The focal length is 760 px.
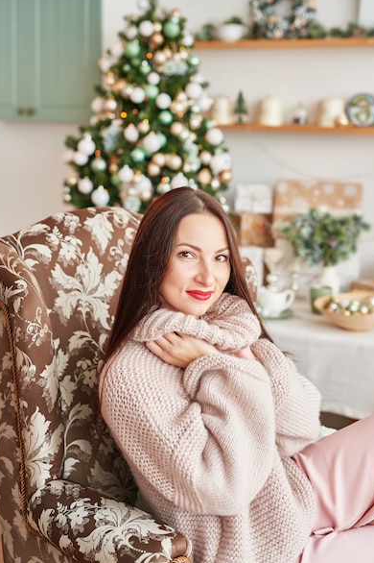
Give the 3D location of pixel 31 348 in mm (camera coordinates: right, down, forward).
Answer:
(-284, 121, 1379)

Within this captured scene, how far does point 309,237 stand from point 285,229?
0.12 metres

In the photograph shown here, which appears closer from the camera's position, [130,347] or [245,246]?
[130,347]

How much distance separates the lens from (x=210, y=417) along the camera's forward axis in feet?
4.35

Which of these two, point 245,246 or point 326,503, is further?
point 245,246

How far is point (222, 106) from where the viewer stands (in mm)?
3815

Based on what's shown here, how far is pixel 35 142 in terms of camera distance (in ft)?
15.2

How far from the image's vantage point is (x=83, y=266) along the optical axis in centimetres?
168

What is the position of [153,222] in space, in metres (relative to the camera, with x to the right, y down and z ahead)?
(-0.06, -0.11, 1.44)

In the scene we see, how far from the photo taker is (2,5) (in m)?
4.33

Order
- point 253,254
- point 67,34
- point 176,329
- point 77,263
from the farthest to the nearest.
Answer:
point 67,34 > point 253,254 > point 77,263 > point 176,329

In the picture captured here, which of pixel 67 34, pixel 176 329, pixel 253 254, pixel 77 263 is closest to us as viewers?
pixel 176 329

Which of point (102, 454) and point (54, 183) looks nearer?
point (102, 454)

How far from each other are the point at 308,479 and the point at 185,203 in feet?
2.03

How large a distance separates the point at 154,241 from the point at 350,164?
8.36ft

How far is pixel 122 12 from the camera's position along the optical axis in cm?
402

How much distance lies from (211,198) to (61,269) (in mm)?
368

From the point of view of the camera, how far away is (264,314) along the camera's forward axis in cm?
293

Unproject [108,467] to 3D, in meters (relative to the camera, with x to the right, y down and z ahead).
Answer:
(-0.17, 0.39, 1.61)

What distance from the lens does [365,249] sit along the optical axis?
12.4 ft

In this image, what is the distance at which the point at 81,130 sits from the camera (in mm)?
3746

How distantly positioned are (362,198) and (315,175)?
0.27 meters

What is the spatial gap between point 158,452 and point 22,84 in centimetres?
352
